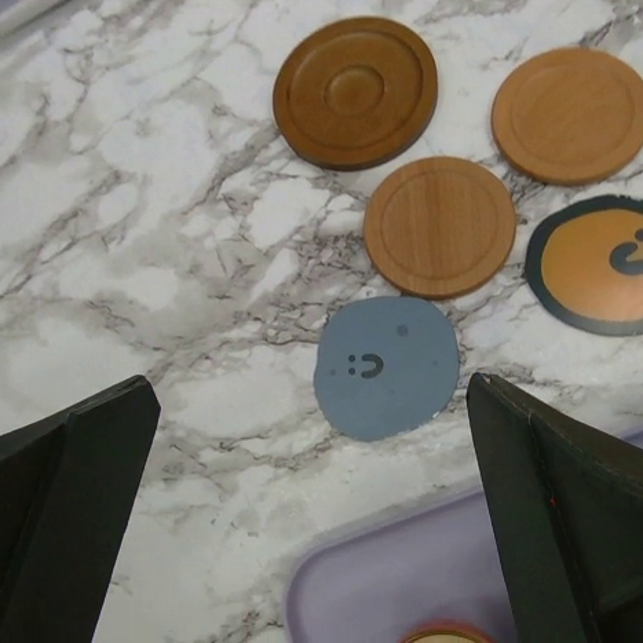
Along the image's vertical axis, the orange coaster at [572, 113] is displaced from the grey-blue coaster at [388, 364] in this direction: up.
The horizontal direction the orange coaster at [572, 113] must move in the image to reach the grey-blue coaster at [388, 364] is left.
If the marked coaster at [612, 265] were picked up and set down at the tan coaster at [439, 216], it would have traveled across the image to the left.
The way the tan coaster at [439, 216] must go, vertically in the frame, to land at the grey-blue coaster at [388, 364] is down.
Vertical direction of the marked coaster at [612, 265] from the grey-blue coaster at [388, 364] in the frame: up
